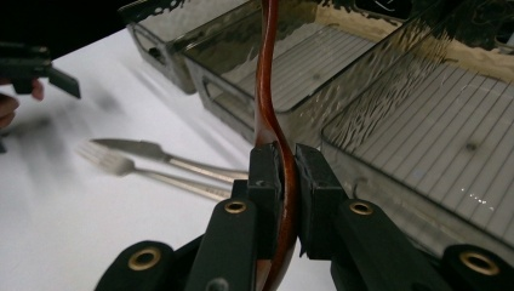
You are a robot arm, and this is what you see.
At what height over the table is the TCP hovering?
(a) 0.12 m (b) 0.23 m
(a)
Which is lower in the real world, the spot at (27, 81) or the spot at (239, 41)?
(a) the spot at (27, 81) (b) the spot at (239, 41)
(b)
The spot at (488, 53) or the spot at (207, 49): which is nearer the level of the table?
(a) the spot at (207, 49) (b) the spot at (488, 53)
(b)
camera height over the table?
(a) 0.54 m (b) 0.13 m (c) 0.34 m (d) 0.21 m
(d)
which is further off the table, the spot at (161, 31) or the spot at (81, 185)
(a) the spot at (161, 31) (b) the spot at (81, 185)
(a)
